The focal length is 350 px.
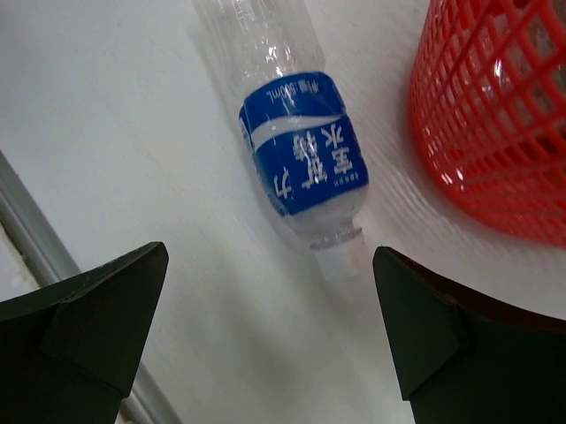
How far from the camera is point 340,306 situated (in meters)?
0.230

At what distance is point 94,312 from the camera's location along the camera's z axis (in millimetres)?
94

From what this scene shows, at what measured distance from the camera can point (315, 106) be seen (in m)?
0.185

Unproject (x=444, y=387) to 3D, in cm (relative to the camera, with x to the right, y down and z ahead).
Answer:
(4.0, 4.4, 8.6)

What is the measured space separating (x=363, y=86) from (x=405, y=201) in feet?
0.274

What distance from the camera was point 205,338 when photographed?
0.238 m

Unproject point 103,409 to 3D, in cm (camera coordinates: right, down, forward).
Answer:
(-5.3, 5.7, 10.0)

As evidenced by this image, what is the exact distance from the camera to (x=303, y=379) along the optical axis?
230mm

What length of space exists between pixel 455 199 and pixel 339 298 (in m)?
0.098

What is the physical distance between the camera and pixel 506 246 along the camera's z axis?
22.1 cm

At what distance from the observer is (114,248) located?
250 mm

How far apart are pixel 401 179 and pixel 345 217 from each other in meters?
0.060

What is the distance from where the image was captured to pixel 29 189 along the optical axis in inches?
10.23

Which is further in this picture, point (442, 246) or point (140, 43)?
point (140, 43)

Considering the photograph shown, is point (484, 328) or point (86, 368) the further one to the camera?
point (86, 368)

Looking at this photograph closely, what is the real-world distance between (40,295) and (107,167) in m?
0.188

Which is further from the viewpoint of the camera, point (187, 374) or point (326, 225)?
point (187, 374)
